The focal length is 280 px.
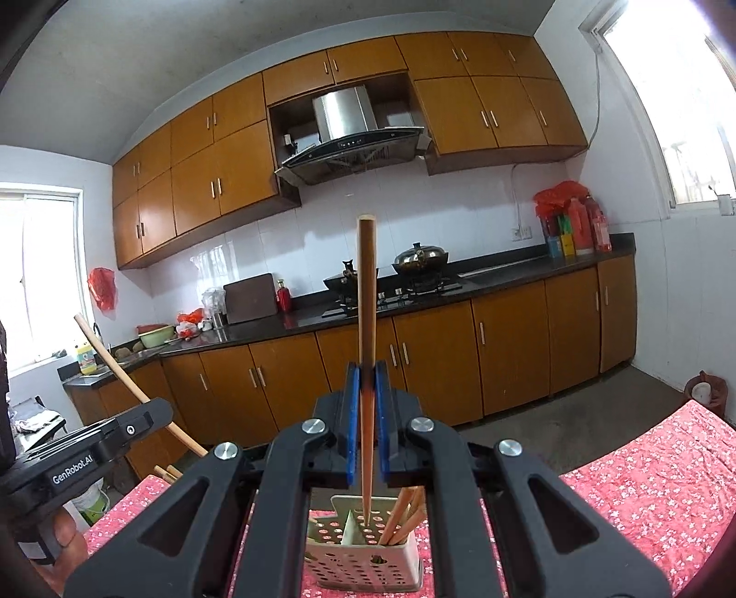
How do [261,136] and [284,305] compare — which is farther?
[284,305]

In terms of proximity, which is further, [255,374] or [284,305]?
[284,305]

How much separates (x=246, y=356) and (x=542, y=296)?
1549mm

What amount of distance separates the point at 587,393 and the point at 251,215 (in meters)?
2.374

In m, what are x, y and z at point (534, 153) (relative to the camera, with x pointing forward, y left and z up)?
(1.428, -1.082, 0.939)

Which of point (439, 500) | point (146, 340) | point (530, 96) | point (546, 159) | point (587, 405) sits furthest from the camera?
point (146, 340)

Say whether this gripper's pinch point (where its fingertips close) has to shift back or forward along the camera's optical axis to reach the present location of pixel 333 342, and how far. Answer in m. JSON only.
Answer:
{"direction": "forward", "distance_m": 1.207}

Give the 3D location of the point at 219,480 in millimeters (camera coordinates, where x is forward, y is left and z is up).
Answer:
(52, 36, -44)

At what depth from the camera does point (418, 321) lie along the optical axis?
4.229ft

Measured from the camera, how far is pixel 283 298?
1826mm

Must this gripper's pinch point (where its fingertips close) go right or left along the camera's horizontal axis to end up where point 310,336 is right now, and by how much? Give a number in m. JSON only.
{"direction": "left", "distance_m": 0.275}

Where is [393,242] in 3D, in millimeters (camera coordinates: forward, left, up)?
(1803, -170, 366)

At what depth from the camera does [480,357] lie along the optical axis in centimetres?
129.0

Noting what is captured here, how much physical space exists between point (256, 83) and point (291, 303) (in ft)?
5.077

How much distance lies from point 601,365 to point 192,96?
3.416m

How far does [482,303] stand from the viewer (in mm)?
1252

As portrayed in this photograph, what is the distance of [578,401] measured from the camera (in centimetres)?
119.6

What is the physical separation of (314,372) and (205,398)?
77.4cm

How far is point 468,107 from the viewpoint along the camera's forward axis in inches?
50.91

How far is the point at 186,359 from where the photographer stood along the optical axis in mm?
1441

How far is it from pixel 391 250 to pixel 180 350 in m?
1.483

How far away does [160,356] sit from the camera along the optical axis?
1459 mm

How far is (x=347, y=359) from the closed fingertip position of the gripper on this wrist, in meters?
1.244

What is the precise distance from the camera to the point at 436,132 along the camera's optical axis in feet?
4.397

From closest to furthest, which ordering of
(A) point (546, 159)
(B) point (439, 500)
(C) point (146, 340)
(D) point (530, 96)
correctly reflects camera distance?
(B) point (439, 500) < (D) point (530, 96) < (A) point (546, 159) < (C) point (146, 340)

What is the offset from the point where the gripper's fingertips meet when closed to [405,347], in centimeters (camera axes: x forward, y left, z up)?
(118.3, -17.4, -19.3)

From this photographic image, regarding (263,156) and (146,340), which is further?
(146,340)
